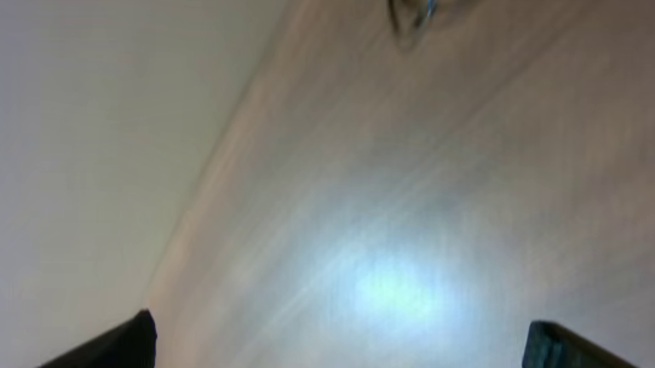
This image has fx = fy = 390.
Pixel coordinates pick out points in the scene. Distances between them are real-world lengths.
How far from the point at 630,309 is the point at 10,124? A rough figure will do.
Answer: approx. 55 cm
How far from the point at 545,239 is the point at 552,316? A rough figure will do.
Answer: approx. 6 cm
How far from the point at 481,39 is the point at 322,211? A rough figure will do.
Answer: approx. 24 cm
